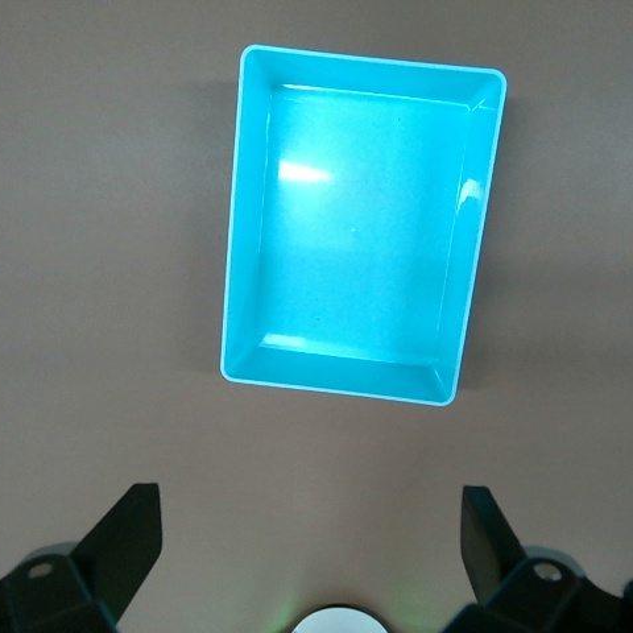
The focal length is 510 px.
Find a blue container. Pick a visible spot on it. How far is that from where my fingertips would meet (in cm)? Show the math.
Where the fingertips would meet: pixel (311, 515), depth ~ 16.4 cm
Blue container: pixel (363, 157), depth ~ 56.9 cm
Forward = object depth - fingertip depth = 56.9 - 16.4 = 40.5 cm
Right of the fingertips ~ 3.3 cm
Down from the fingertips ~ -24.6 cm
Straight-line distance = sqrt(forward**2 + right**2 + down**2) = sqrt(40.5**2 + 3.3**2 + (-24.6)**2) = 47.5 cm
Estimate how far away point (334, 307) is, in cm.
60.7
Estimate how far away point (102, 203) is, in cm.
58.9
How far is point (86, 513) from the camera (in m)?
0.68
